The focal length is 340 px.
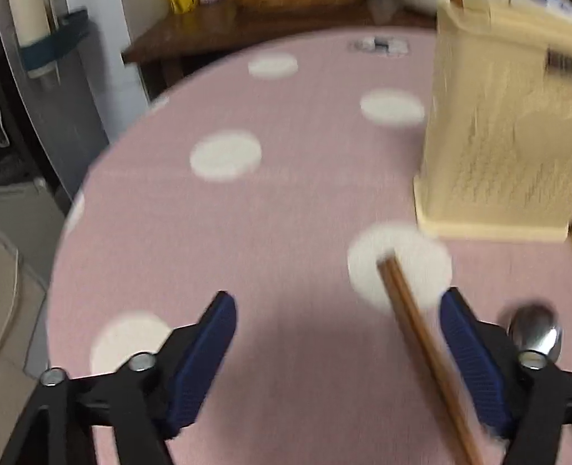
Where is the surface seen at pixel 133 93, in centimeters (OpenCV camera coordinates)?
(-40.3, -34.1, 76.0)

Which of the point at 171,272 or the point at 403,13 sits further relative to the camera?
the point at 403,13

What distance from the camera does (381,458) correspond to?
0.15 meters

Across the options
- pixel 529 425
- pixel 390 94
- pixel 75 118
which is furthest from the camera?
pixel 75 118

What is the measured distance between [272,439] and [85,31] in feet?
2.61

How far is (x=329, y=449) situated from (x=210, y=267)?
0.473 ft

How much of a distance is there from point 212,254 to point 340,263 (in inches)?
3.63

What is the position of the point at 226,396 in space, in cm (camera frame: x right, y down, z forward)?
(-3.7, 9.5, 18.0)

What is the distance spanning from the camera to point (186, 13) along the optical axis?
757 millimetres

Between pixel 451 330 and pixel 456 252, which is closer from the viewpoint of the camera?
pixel 451 330

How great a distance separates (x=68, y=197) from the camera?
0.70 metres

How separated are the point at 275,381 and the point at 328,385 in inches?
1.19

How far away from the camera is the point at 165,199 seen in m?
0.29

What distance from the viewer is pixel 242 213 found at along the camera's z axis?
0.27 metres

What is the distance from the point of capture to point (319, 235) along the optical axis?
0.809 ft

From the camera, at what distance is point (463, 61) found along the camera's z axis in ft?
0.42

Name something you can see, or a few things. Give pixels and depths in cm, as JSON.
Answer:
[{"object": "cream plastic utensil holder", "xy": [523, 141], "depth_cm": 15.4}, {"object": "pink dotted tablecloth", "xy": [256, 230], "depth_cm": 25.6}, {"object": "metal spoon", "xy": [535, 329], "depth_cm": 15.3}, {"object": "brown chopstick", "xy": [429, 357], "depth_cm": 17.6}]

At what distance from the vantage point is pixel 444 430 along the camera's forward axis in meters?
0.15
